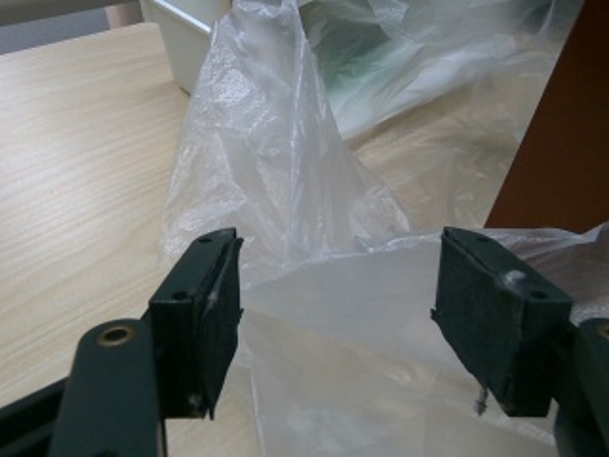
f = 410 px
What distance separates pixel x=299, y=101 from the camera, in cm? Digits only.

15.3

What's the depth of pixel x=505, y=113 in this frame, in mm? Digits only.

303

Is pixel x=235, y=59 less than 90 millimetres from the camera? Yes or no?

No.

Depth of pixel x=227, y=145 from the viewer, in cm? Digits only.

15.8

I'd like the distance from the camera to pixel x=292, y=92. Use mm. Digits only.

162

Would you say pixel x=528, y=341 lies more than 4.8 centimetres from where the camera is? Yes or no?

Yes.

